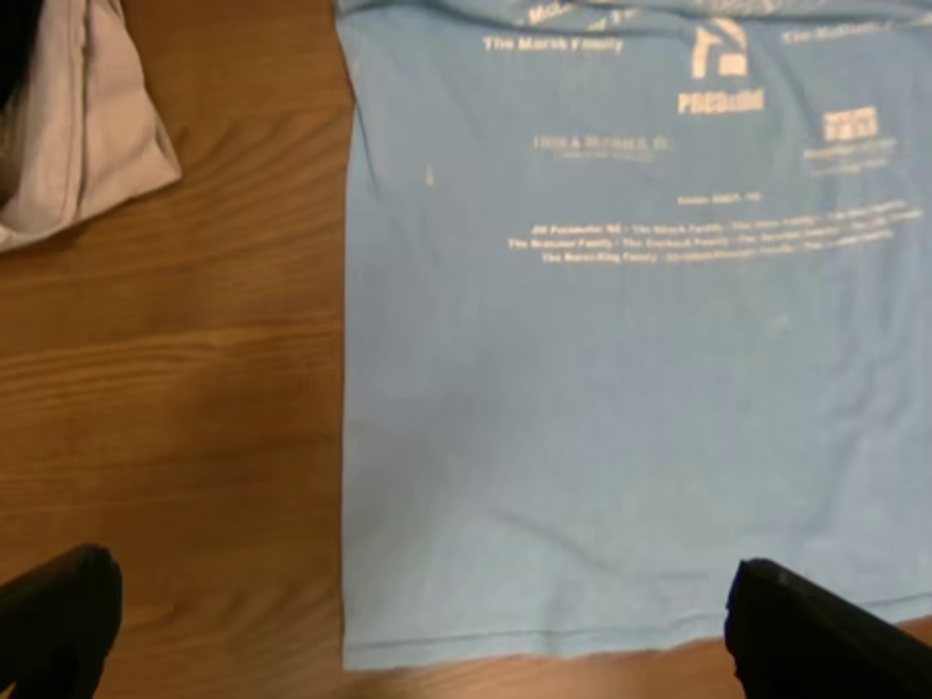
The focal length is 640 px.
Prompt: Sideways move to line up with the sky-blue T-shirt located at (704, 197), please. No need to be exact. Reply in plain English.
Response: Seen from the wrist camera, the sky-blue T-shirt is offset from the fingertips by 17 cm right.

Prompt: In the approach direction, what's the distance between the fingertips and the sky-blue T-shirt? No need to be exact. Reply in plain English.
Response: The sky-blue T-shirt lies ahead of the gripper tips, along the gripper axis, by 34 cm.

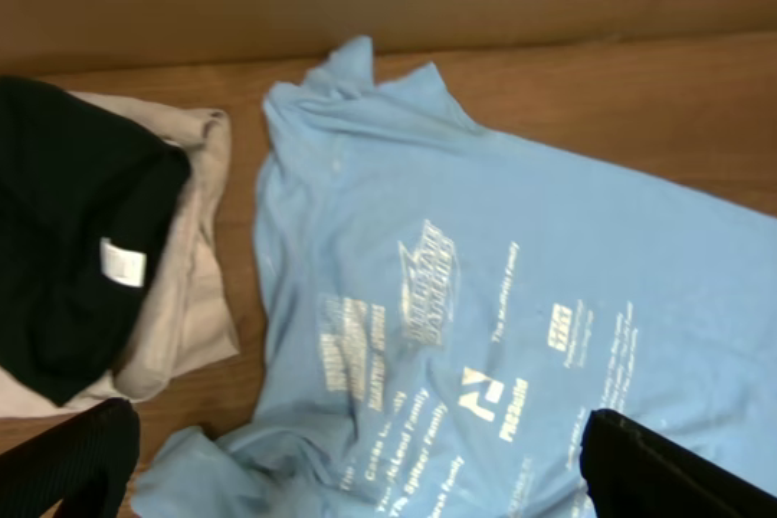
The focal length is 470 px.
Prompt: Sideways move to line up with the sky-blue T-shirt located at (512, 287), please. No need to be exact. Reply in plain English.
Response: Seen from the wrist camera, the sky-blue T-shirt is offset from the fingertips by 14 cm right.

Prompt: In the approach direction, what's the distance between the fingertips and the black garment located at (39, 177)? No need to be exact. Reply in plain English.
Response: The black garment located at (39, 177) lies ahead of the gripper tips, along the gripper axis, by 27 cm.

